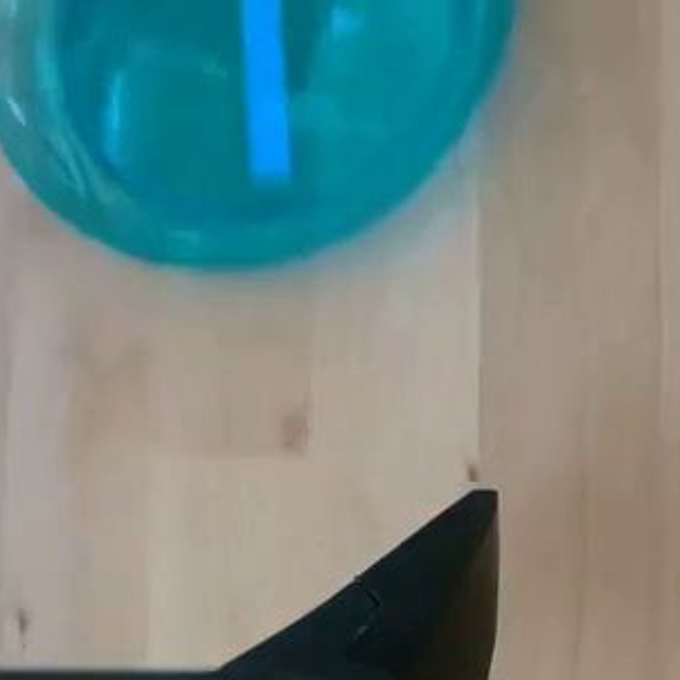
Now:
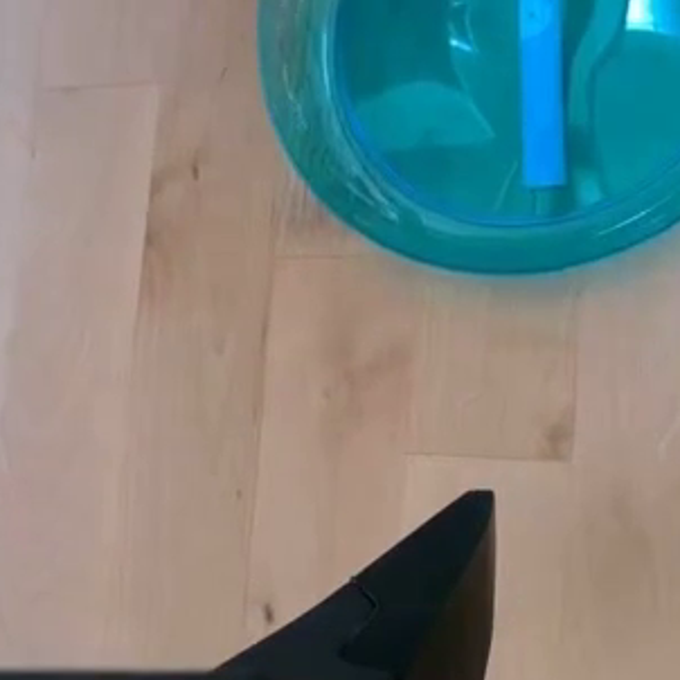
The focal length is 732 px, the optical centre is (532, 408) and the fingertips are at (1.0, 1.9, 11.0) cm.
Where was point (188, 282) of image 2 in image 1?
out of view
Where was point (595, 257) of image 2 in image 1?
[321, 248]
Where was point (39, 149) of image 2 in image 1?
out of view
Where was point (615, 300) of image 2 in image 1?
[343, 291]
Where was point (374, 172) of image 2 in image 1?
[102, 171]
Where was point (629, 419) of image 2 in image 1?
[362, 410]
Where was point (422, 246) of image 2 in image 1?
[153, 245]
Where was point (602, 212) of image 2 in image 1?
[326, 204]
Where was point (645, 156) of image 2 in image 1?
[362, 147]
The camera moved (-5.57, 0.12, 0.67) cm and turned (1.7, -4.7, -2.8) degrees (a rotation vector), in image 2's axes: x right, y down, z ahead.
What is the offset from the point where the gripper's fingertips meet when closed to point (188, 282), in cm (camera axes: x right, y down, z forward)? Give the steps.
In image 1: out of view, so can't triangulate
Depth by eye ≈ 22.5 cm
Right of the camera = (x − centre x) × depth / focal length = (188 − 532) × 22.5 / 732 = -10.6 cm
Down from the camera = (y − centre y) × depth / focal length = (282 − 408) × 22.5 / 732 = -3.9 cm
Offset = (right, down, depth) − fingertips = (-10.6, -3.9, 22.5) − (1.0, 1.9, 11.0) = (-11.6, -5.8, 11.5) cm
Is that point where the fingertips would close? no
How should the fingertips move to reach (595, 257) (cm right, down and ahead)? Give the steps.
In image 1: (321, 248)
Lens distortion: small
Corrected for the turn = (321, 248) rotated by (-1.7, 4.7, 2.8) degrees = (393, 265)
Shift in x = 393 − 595 = -202 px
Pixels from centre = 393 − 532 = -139 px
Depth = (focal length × move right − pixels from centre × move ahead) / shift = (732 × (-5.57) − (-139) × 0.67) / (-202) = (-4077.24 − (-93.13)) / (-202) = -3984.11 / (-202) = 19.7 cm
Right of the camera = (x − centre x) × depth / focal length = (595 − 532) × 19.7 / 732 = 1.7 cm
Down from the camera = (y − centre y) × depth / focal length = (257 − 408) × 19.7 / 732 = -4.1 cm
Offset = (right, down, depth) − fingertips = (1.7, -4.1, 19.7) − (1.0, 1.9, 11.0) = (0.7, -6.0, 8.7) cm
Is that point where the fingertips would close? no
